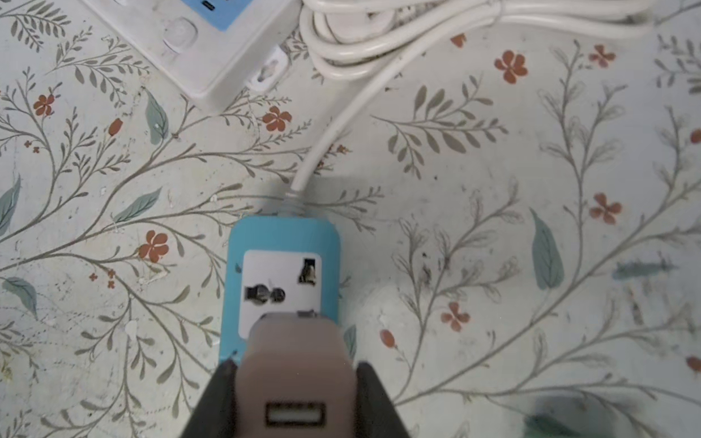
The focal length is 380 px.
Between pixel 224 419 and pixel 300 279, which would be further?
pixel 300 279

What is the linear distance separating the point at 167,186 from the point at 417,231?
0.132 meters

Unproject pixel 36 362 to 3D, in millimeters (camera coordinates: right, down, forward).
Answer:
(-159, 68, 182)

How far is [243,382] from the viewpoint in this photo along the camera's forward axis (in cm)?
8.2

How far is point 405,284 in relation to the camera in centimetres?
19.5

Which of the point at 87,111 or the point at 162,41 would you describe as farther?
the point at 87,111

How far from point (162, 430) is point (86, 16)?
22.1 centimetres

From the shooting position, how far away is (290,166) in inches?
7.78

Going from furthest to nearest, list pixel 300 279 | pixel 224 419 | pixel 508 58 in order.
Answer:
pixel 508 58, pixel 300 279, pixel 224 419

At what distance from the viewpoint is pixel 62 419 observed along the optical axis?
0.181m

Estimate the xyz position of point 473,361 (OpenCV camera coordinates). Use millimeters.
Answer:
(54, 59, 194)

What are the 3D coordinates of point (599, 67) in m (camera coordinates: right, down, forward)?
(0.128, -0.076, 0.210)

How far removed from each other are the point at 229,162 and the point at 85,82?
10.0 cm

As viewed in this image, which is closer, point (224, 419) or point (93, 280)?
point (224, 419)

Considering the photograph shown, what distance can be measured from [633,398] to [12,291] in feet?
0.985

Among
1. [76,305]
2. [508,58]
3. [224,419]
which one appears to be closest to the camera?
[224,419]

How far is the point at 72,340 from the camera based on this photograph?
0.184 m

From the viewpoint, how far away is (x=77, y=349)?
18.4 centimetres

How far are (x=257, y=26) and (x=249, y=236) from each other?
0.316 ft

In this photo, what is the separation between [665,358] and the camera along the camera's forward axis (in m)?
0.198

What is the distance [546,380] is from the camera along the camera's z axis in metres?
0.195

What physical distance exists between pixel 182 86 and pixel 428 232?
138mm

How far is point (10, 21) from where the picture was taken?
197 mm
